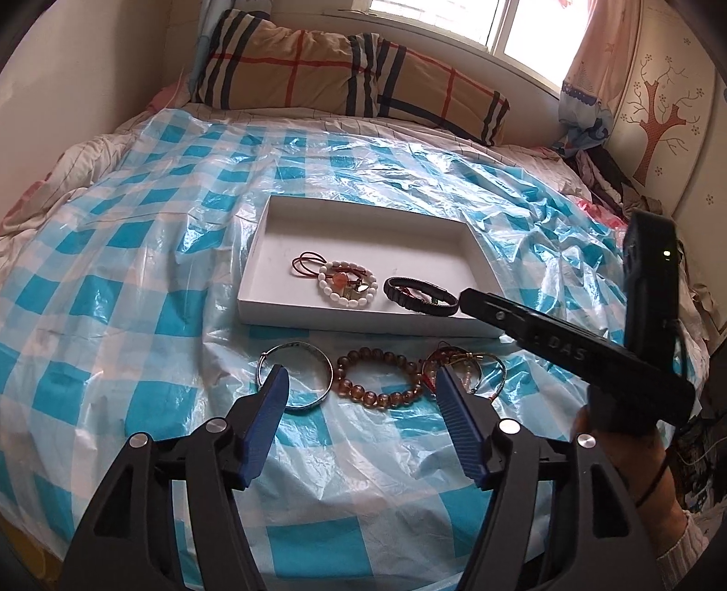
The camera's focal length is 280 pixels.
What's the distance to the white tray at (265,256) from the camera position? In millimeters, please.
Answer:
It's about 318 millimeters away.
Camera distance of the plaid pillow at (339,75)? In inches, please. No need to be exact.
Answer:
About 29 inches.
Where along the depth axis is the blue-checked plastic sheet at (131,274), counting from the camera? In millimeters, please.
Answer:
About 237 millimeters from the camera.
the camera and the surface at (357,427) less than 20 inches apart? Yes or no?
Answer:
yes
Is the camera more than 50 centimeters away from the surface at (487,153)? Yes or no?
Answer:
yes
